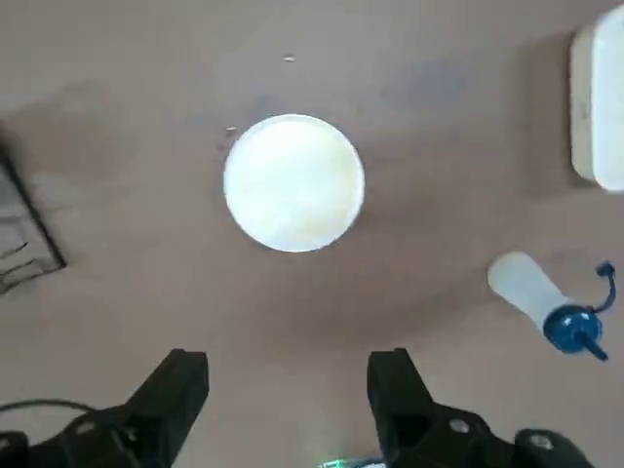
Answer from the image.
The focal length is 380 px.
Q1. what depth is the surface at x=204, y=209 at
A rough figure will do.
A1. 0.53 meters

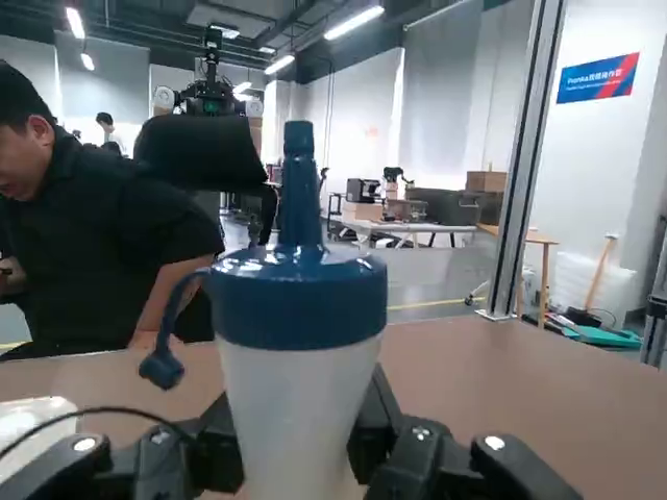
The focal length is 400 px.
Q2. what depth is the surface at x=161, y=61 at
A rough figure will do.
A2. 5.95 meters

